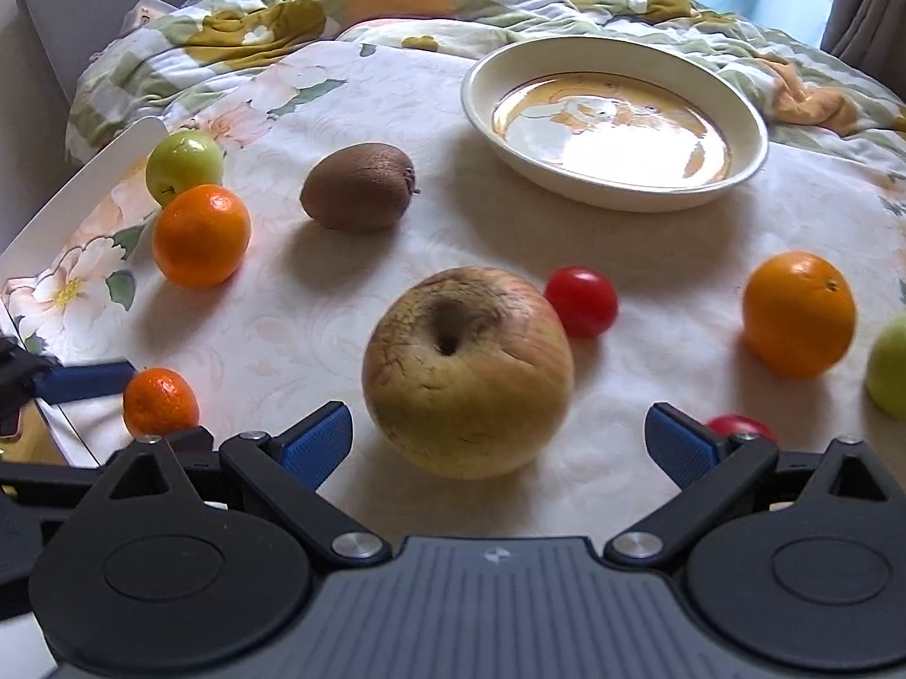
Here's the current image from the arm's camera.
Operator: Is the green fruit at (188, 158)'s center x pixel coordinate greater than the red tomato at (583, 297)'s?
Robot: no
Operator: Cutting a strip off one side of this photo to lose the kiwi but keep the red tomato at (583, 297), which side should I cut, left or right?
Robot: left
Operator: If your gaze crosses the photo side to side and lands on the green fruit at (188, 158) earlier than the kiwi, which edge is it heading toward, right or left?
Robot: right
